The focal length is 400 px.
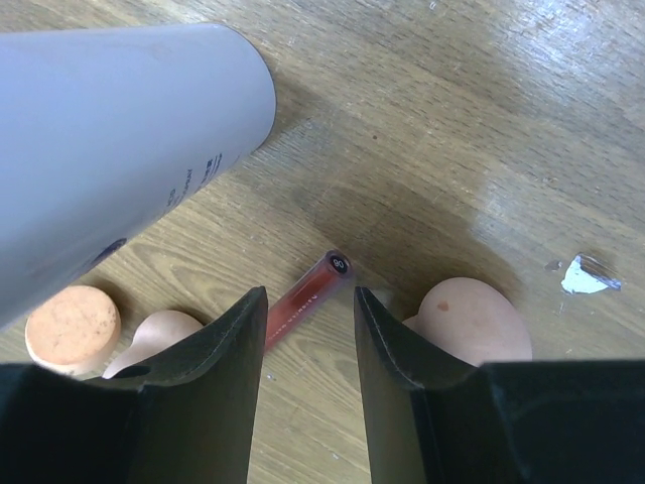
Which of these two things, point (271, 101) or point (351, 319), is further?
point (351, 319)

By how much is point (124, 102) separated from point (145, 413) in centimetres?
5.4

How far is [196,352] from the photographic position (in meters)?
0.087

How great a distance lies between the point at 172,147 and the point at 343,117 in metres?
0.061

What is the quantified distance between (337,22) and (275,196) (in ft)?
0.201

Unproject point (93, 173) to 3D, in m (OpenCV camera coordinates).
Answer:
(-0.038, -0.011, 0.064)

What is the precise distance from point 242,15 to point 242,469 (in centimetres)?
13.0

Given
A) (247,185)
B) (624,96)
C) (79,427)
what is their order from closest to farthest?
(79,427) < (624,96) < (247,185)

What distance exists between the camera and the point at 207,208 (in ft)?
0.521

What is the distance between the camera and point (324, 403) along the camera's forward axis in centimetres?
20.1

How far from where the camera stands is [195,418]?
6.8 cm

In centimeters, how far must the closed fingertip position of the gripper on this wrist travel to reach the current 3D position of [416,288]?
4.1

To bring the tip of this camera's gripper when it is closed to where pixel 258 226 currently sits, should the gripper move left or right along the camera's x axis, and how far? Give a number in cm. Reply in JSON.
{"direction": "left", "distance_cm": 2.0}

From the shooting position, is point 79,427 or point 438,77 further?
point 438,77

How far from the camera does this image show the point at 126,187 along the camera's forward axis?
0.234 feet

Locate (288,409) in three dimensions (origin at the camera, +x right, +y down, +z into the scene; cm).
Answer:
(-2.0, 8.9, 21.2)

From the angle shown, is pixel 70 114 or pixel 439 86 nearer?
pixel 70 114

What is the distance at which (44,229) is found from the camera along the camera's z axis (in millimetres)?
56

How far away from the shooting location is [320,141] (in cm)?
13.2

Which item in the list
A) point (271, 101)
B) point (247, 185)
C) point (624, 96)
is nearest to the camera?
point (624, 96)

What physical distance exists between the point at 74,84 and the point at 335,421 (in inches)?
7.52

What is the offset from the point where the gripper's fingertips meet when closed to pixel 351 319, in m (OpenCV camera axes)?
(0.017, 0.012, 0.018)

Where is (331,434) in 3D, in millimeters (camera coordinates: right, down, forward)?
(3, 103, 213)

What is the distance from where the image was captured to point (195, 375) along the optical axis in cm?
7.1

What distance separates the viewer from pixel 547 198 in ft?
0.397

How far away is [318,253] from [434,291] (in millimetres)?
47

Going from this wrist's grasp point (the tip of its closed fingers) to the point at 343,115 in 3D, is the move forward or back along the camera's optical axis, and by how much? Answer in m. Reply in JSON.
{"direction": "back", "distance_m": 0.024}
